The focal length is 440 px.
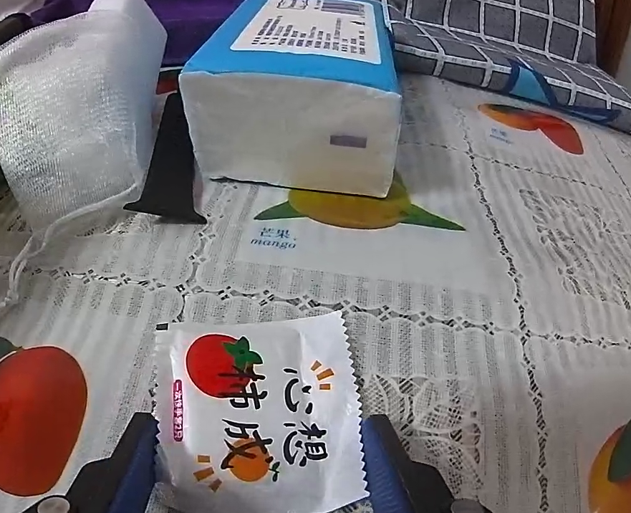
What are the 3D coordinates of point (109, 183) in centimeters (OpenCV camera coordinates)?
(-8.6, -3.3, 17.1)

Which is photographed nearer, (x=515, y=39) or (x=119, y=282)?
(x=119, y=282)

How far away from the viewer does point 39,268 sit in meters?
0.15

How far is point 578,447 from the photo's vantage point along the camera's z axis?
119 millimetres

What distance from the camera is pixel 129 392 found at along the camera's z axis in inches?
4.83

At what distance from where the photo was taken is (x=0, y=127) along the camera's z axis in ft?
0.50

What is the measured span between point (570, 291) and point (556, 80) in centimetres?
22.0

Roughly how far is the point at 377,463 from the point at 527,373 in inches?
2.87

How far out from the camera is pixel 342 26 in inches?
8.07

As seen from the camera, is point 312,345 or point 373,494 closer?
point 373,494

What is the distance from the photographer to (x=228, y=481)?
10.3 centimetres

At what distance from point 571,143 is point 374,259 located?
20.8cm

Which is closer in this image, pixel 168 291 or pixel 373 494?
pixel 373 494

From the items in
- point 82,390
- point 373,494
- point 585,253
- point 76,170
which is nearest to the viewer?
point 373,494

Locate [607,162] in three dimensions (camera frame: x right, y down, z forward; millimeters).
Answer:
(211, -73, 263)

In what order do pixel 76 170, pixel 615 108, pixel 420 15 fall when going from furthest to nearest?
1. pixel 420 15
2. pixel 615 108
3. pixel 76 170

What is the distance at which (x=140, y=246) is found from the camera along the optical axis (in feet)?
0.54

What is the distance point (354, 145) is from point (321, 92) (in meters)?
0.03

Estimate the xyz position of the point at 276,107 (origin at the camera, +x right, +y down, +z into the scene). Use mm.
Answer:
(-14, -60, 170)

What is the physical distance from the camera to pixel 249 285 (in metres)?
0.15

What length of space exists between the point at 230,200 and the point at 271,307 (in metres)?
0.06

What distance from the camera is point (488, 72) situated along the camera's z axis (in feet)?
0.98

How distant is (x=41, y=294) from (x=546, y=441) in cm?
18.8
